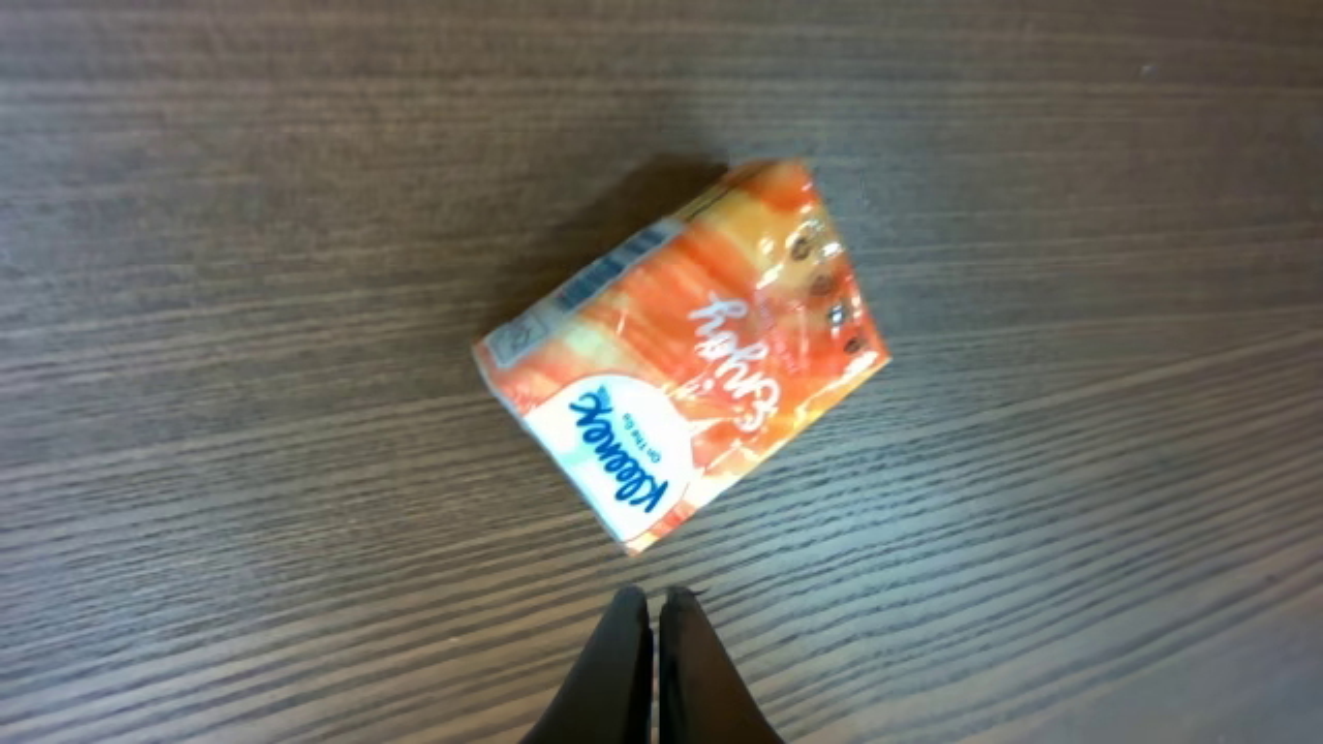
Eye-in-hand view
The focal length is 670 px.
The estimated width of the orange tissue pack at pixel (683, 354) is 0.072 m.
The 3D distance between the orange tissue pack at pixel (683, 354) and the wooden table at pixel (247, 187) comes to 0.087 m.
